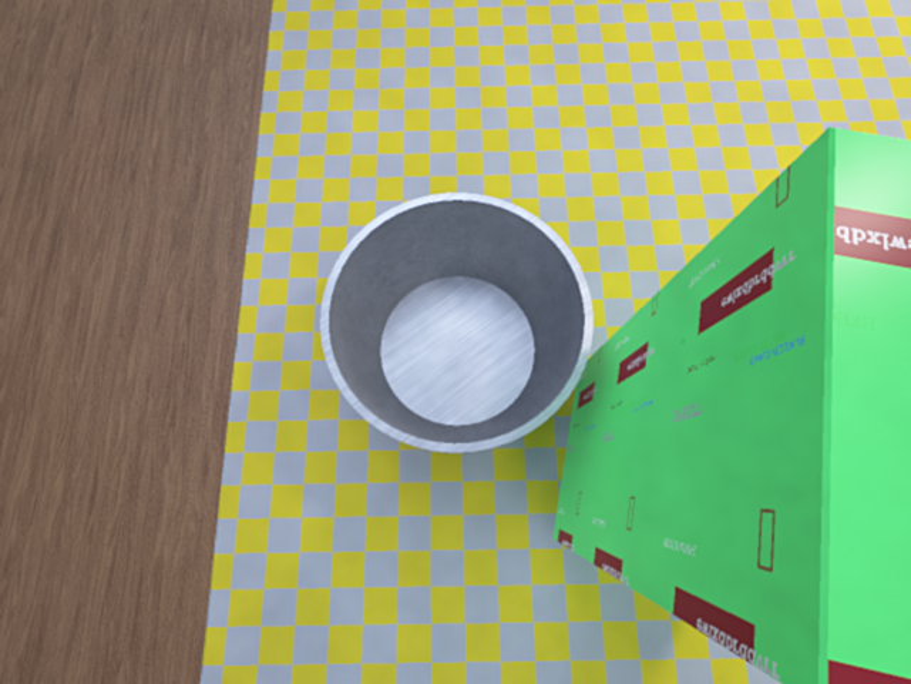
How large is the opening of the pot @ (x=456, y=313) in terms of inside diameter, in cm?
13.0
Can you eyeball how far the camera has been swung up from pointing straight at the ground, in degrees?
16
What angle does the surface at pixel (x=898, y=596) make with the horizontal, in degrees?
0
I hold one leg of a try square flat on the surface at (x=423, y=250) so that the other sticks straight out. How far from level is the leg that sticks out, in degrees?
16
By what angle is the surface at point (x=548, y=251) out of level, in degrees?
87
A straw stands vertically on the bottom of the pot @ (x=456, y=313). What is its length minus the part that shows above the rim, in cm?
6.8
